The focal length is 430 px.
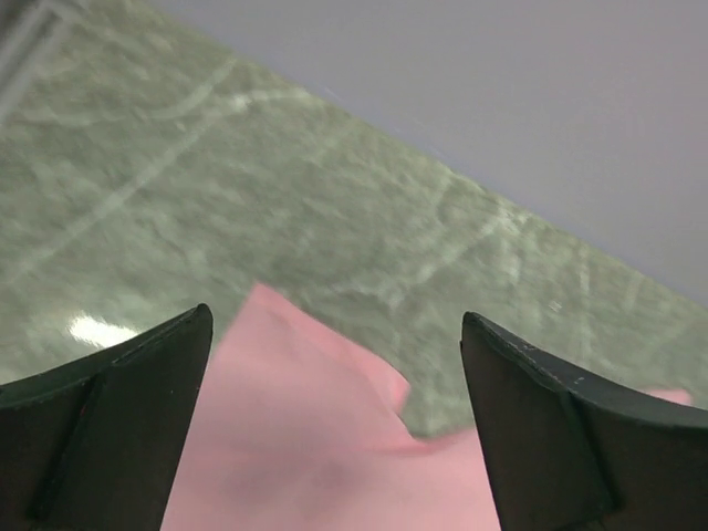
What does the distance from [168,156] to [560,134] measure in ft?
1.062

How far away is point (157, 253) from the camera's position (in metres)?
0.316

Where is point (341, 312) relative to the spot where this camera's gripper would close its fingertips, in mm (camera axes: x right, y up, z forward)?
(-3, -19, 212)

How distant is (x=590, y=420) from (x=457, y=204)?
0.382m

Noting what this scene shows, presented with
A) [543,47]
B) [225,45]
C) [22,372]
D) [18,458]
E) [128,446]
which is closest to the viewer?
[18,458]

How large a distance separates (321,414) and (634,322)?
1.283 ft

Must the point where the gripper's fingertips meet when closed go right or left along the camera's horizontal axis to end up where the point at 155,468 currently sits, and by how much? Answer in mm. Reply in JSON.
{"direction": "left", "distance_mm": 44}

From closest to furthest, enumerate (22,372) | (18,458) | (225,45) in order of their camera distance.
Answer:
(18,458) → (22,372) → (225,45)

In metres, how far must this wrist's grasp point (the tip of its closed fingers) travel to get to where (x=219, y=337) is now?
0.197

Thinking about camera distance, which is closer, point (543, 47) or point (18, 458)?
point (18, 458)

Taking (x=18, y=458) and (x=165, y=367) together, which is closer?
(x=18, y=458)

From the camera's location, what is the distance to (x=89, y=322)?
290 millimetres

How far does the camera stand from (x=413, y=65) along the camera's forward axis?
34.9 centimetres

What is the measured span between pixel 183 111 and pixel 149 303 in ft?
0.517

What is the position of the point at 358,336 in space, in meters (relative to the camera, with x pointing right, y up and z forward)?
(0.005, -0.057, 0.363)

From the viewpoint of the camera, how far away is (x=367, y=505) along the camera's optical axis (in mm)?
335

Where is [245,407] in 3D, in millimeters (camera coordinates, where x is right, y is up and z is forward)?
(-79, -102, 316)

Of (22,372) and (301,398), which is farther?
(301,398)

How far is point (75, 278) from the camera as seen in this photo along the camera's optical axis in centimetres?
29.3

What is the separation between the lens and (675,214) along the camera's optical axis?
1.365 ft

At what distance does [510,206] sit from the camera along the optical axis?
463mm

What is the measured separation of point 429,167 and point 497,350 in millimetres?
343

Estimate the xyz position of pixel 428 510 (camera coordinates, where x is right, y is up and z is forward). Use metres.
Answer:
(0.063, -0.199, 0.352)

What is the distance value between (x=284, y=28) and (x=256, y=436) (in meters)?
0.322

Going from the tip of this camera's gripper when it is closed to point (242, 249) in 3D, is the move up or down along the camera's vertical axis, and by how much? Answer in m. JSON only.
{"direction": "up", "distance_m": 0.033}

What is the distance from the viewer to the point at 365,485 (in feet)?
1.107

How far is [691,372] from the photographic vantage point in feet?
1.701
